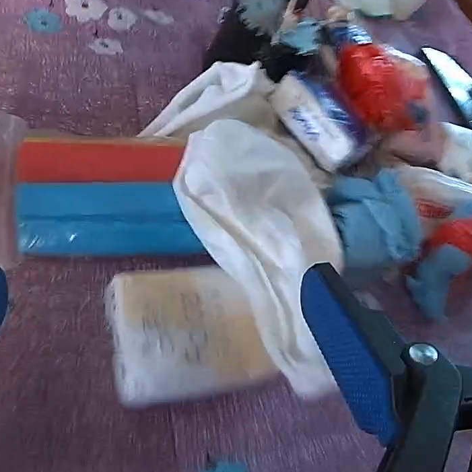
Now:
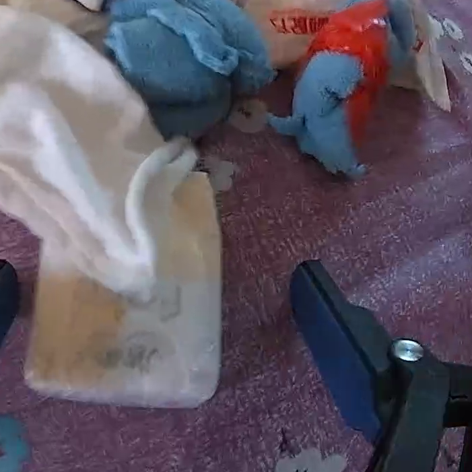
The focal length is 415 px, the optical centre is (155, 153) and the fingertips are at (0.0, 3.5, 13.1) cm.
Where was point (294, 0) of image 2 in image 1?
[433, 194]
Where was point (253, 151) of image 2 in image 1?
[388, 294]
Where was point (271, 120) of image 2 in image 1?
[408, 280]
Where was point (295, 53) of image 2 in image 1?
[425, 234]
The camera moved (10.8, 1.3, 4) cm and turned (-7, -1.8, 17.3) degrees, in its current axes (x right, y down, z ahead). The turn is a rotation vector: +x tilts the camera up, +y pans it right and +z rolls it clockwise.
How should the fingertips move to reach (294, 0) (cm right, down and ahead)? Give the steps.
In image 1: (433, 194)
Lens distortion: too large to triangulate
Depth by eye ≈ 15.7 cm
Right of the camera ≈ 5.8 cm
Down from the camera ≈ -6.4 cm
From the fingertips = (right, down, depth) - fingertips = (5.8, -6.4, 15.7) - (0.0, 3.5, 13.1) = (5.8, -9.9, 2.6) cm
If I closed now, would that point be between the fingertips? no
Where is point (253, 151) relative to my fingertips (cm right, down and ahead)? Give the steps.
In image 1: (388, 294)
Lens distortion: too large to triangulate
Depth by eye ≈ 14.7 cm
Right of the camera = (x - centre x) · depth / focal length = (253 - 155) · 14.7 / 415 = 3.5 cm
Down from the camera = (y - centre y) · depth / focal length = (151 - 153) · 14.7 / 415 = -0.1 cm
From the fingertips = (right, down, depth) - fingertips = (3.5, -0.1, 14.7) - (0.0, 3.5, 13.1) = (3.5, -3.6, 1.6) cm
If I closed now, would that point be between the fingertips? no
